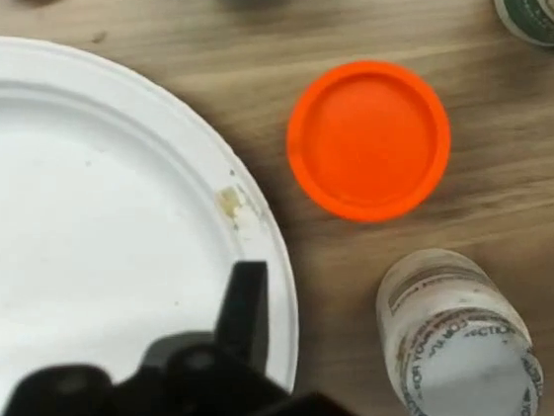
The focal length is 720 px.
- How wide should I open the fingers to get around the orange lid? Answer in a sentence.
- That'd be about 5.0 cm.
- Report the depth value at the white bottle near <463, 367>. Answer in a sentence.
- That's 20.3 cm.
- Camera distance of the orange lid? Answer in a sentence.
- The orange lid sits about 22.8 cm away.
